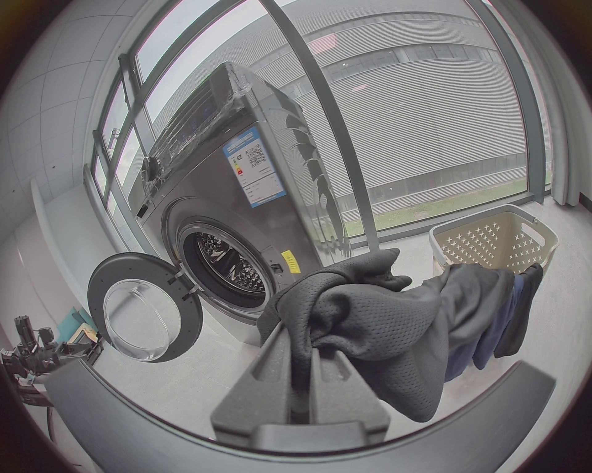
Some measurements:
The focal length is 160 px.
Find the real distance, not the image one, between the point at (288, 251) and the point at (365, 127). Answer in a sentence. The direct distance between the point at (288, 251) and the point at (365, 127) works out to 35.3 in.
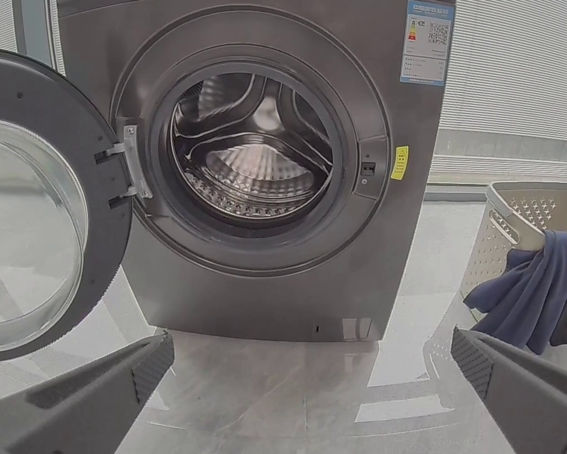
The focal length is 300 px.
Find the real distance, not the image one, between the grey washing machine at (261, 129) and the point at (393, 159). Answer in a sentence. The direct distance between the grey washing machine at (261, 129) and the point at (393, 159) works out to 15.4 in.
